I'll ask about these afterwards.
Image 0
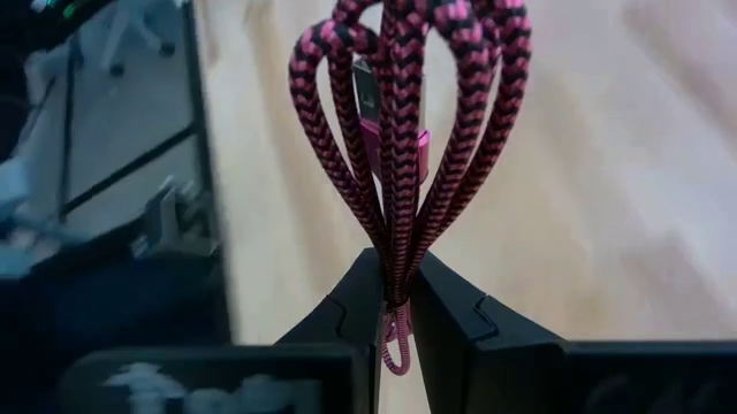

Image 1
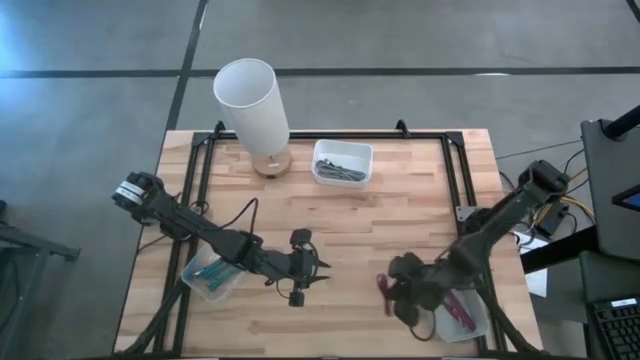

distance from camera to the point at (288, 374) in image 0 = 33 mm.
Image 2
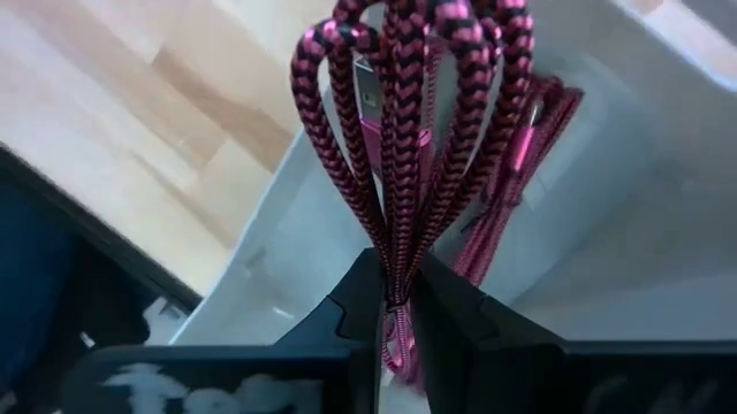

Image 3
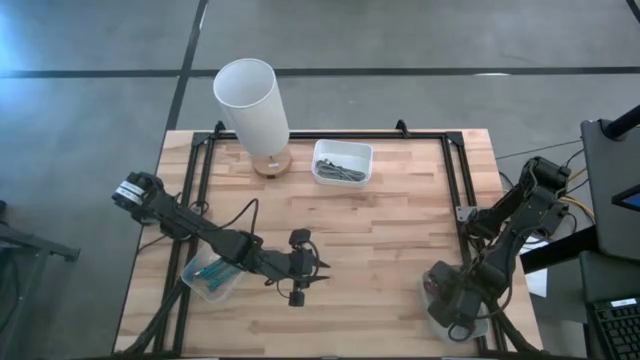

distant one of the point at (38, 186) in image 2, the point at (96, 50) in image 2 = The point at (38, 186) in image 2.
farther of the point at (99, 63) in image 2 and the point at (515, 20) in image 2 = The point at (99, 63) in image 2.
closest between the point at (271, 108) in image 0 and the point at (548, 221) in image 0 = The point at (548, 221) in image 0.
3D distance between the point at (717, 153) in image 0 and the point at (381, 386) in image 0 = 218 mm.
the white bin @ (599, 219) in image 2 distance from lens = 174 mm.
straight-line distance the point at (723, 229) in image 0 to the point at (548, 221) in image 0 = 76 mm.
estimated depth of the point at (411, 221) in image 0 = 82 mm.
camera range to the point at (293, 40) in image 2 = 162 mm.
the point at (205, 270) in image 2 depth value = 228 mm.
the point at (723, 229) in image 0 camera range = 178 mm.
